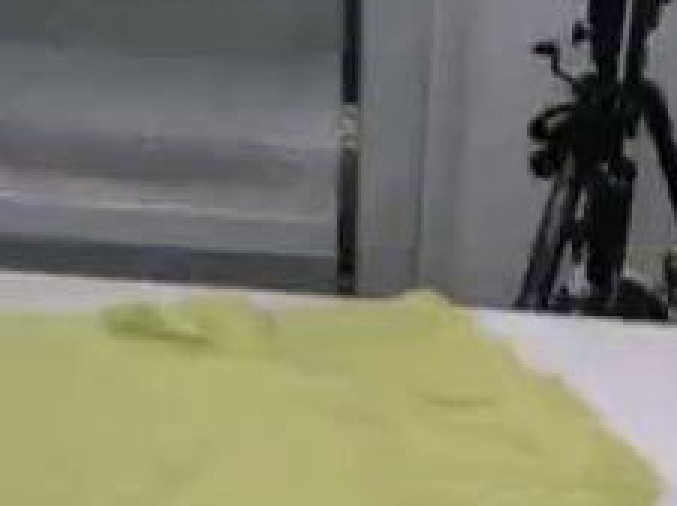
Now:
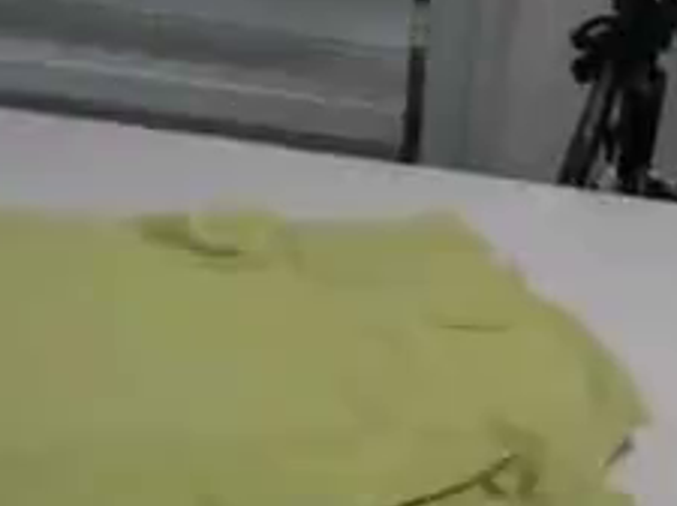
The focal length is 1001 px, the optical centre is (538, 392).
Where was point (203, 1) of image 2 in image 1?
[123, 113]
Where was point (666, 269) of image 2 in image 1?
[661, 428]
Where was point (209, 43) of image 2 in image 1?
[126, 158]
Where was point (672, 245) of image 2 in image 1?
[665, 389]
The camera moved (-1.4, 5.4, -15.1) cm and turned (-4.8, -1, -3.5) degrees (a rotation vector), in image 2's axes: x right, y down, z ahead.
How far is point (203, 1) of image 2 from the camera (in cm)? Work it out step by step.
Match in image 1: (123, 113)
Lens distortion: small
With the camera's turn undone = (123, 113) rotated by (4.8, 1, 3.5) degrees = (153, -3)
Parallax in x = 153 - 203 = -50 px
Pixels from centre = 153 - 538 = -385 px
Depth = (focal length · move right - pixels from centre · move ahead) / parallax = (1001 · (-1.4) - (-385) · (-15.1)) / (-50) = (-1401.4 - 5813.5) / (-50) = -7214.9 / (-50) = 144.3 cm
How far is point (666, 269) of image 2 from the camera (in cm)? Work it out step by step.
Match in image 1: (661, 428)
Lens distortion: small
With the camera's turn undone = (661, 428) rotated by (4.8, 1, 3.5) degrees = (679, 352)
Parallax in y = 352 - 269 = 83 px
Pixels from centre = 352 - 392 = -40 px
Depth = (focal length · move down - pixels from centre · move ahead) / parallax = (1001 · 5.4 - (-40) · (-15.1)) / 83 = (5405.4 - 604) / 83 = 4801.4 / 83 = 57.8 cm
